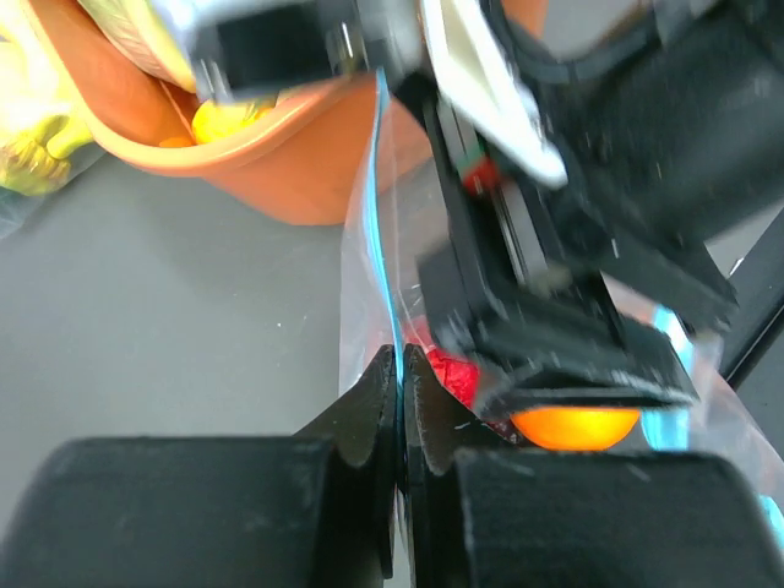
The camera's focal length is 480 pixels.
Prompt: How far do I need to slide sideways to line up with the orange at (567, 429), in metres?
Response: I'd say 0.083 metres right.

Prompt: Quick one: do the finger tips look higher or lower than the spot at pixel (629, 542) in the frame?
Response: The finger tips are higher in the frame.

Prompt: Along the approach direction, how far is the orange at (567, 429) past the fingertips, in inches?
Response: About 0.8 inches.

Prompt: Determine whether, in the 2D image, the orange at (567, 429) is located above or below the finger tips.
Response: The orange at (567, 429) appears below the finger tips in the 2D image.

